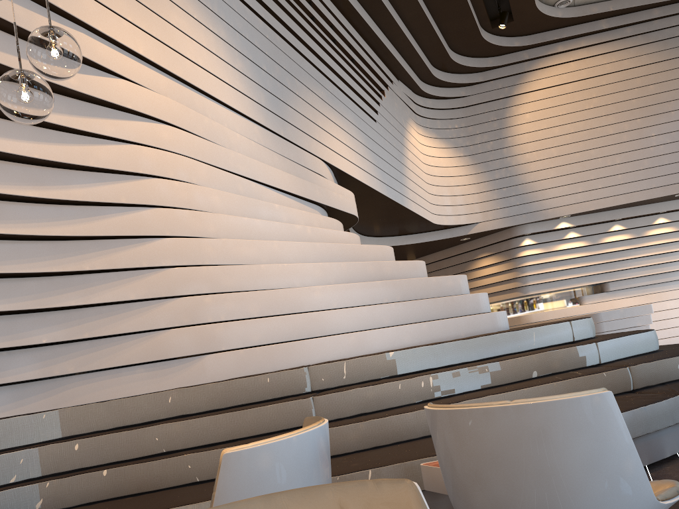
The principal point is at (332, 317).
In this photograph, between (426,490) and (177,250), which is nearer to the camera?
(426,490)

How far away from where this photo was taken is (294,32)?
579 cm

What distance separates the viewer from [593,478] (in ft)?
4.84

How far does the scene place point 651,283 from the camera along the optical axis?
1138 centimetres

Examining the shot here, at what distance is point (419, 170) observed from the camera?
9756 millimetres

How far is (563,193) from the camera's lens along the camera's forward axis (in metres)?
10.4

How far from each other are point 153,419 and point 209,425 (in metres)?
0.34

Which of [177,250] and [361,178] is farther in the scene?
[361,178]

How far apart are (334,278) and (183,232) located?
119 cm

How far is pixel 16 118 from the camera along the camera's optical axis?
1.86 meters

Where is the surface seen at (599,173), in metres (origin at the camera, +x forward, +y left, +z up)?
(10.33, -4.71, 2.55)

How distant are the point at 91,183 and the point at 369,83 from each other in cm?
569

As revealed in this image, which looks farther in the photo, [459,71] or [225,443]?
[459,71]

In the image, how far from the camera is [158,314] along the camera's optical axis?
11.2ft

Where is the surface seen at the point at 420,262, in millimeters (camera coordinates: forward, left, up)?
(4954, -746, 466)

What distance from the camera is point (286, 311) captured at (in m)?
3.86

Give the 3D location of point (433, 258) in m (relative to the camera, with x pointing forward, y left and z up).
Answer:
(12.42, -2.15, 1.25)

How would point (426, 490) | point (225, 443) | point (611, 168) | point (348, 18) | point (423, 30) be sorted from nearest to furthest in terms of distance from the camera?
point (426, 490) → point (225, 443) → point (348, 18) → point (423, 30) → point (611, 168)

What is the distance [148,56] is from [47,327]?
1.72m

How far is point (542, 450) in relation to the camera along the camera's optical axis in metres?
1.49

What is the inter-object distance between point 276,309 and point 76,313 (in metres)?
1.20

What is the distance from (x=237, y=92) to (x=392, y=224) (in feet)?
17.8

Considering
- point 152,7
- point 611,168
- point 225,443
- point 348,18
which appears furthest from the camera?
point 611,168
